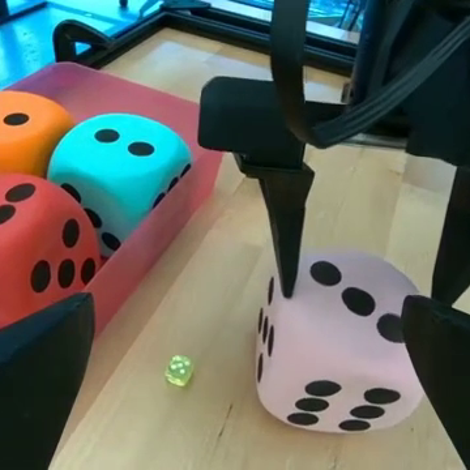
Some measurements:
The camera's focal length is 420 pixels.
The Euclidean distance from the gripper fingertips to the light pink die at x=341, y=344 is 0.110 m.
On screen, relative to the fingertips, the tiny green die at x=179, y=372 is lower.
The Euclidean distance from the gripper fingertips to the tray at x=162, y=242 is 0.210 m.
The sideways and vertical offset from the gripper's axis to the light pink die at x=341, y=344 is 0.054 m right and 0.059 m down.
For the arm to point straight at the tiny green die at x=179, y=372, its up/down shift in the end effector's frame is 0.111 m down.
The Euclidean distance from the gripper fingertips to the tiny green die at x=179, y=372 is 0.167 m.
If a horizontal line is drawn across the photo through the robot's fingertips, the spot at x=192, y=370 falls below it.
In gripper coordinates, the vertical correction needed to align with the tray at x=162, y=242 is 0.054 m down.
